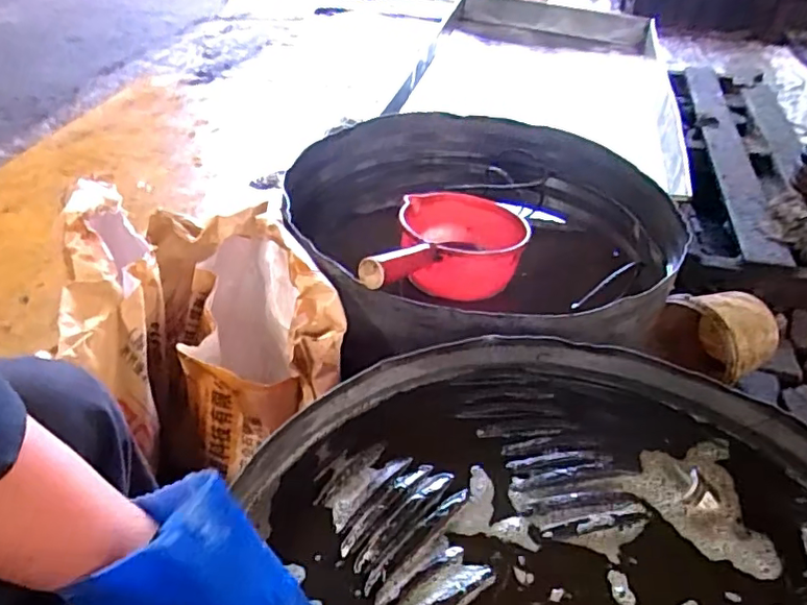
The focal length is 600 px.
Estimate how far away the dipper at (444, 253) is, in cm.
73.1
